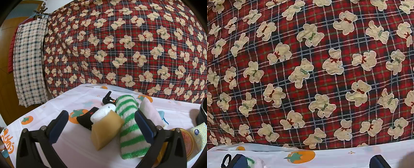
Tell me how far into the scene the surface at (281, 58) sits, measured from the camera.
16.9 inches
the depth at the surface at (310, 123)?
16.8 inches
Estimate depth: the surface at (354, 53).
15.8 inches
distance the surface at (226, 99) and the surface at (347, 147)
17.7 inches
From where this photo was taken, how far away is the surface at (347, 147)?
17.0 inches
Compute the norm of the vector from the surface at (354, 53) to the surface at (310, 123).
9.5 inches
